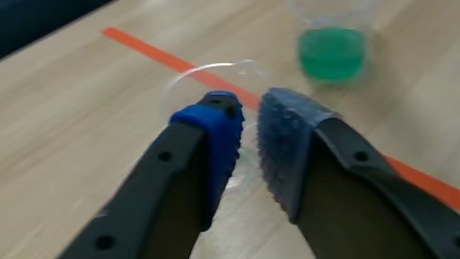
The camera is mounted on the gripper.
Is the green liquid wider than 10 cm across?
no

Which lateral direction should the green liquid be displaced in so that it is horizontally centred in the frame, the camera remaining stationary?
left

